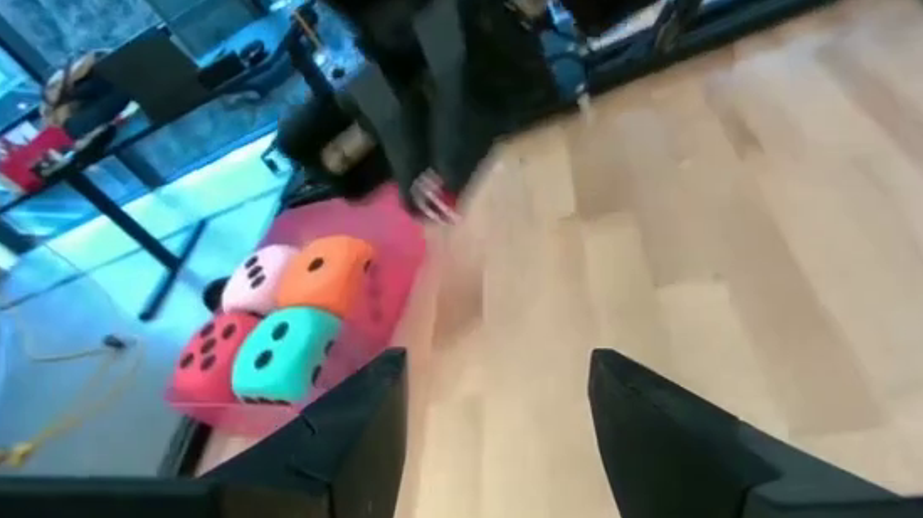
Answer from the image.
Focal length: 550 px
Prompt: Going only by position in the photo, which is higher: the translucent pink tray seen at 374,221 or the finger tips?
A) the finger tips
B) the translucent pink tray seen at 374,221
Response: B) the translucent pink tray seen at 374,221

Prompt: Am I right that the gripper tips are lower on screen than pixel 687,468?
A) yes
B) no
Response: B) no

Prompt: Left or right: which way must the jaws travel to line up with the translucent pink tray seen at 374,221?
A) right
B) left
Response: B) left

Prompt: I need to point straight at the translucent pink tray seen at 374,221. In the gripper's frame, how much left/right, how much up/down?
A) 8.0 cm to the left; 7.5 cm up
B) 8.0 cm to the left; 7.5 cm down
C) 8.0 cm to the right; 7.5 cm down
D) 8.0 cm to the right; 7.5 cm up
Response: B) 8.0 cm to the left; 7.5 cm down

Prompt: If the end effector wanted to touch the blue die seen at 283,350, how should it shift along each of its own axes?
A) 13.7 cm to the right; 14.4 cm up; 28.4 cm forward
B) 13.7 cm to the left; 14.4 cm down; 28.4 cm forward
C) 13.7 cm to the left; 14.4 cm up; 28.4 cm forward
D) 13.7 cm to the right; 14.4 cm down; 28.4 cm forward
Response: B) 13.7 cm to the left; 14.4 cm down; 28.4 cm forward

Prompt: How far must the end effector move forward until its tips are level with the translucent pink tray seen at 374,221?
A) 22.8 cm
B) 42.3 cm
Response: B) 42.3 cm

